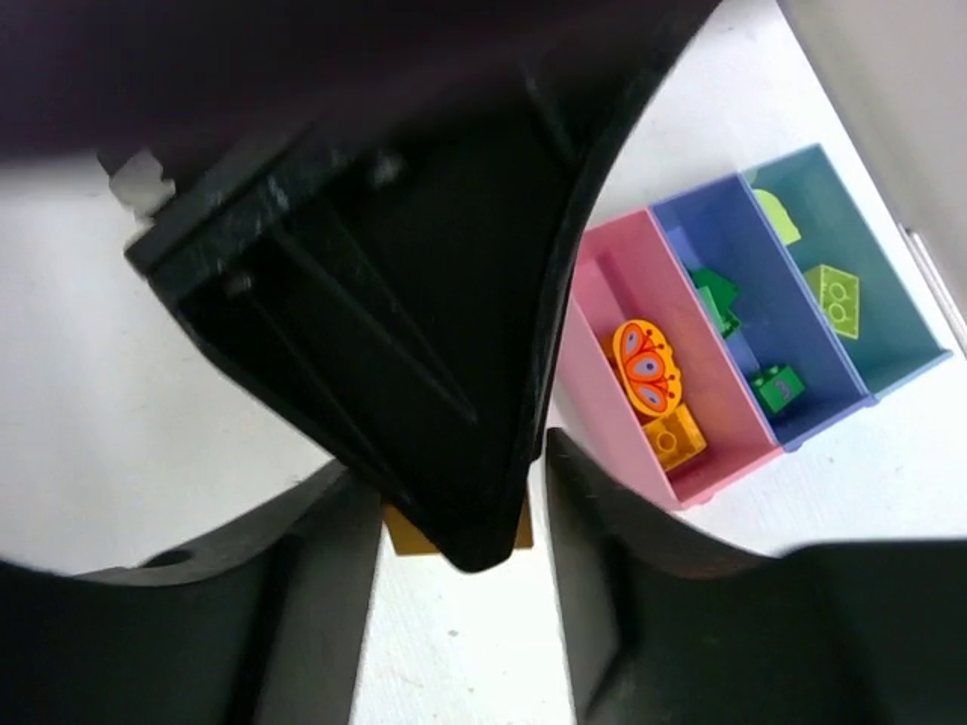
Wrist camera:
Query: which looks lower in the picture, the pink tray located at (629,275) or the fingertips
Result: The fingertips.
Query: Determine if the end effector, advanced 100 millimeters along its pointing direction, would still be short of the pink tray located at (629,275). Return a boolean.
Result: True
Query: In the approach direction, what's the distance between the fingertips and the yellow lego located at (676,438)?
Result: 13 centimeters.
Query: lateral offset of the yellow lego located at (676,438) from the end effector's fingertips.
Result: Right by 13 centimeters.
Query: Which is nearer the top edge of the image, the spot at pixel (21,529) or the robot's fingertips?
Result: The robot's fingertips.
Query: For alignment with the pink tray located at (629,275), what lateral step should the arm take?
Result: Right by 10 centimeters.
